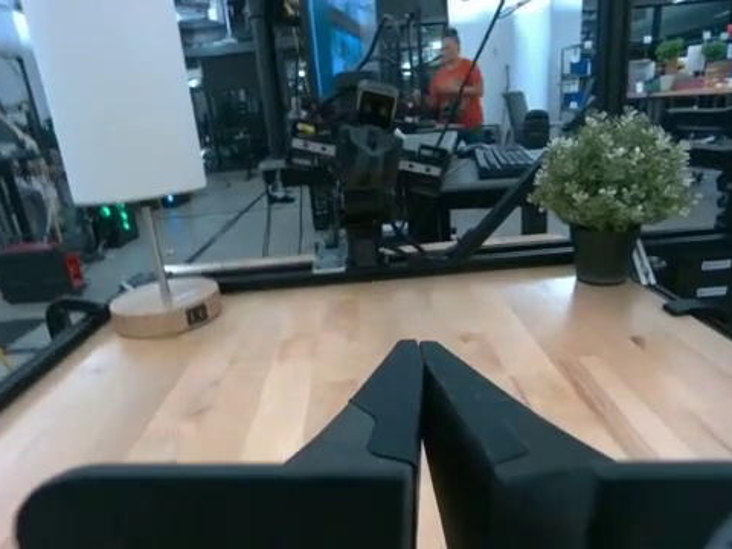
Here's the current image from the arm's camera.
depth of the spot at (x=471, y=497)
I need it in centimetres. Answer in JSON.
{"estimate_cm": 6.8}

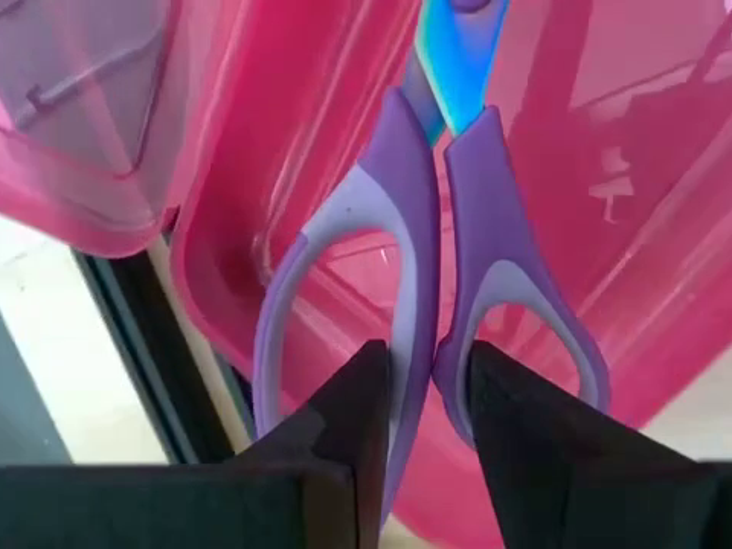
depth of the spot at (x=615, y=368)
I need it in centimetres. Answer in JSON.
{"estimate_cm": 15.0}

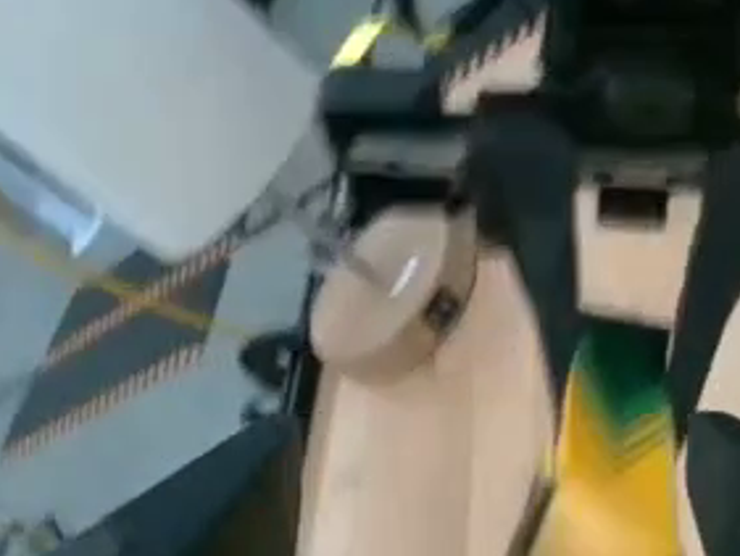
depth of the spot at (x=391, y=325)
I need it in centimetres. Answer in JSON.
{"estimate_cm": 58.6}

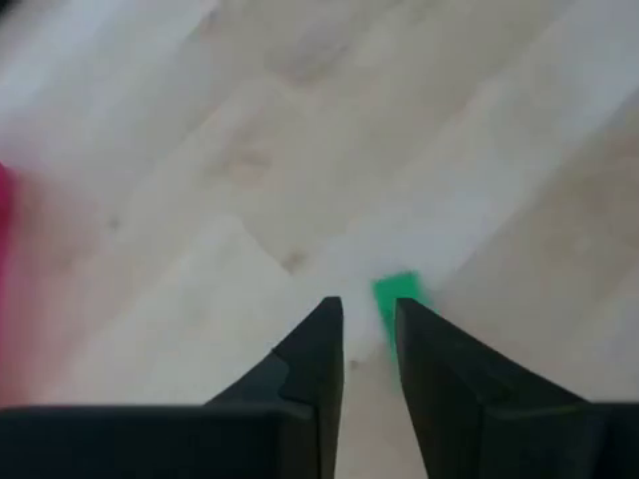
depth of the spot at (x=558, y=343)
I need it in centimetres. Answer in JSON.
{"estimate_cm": 16.0}

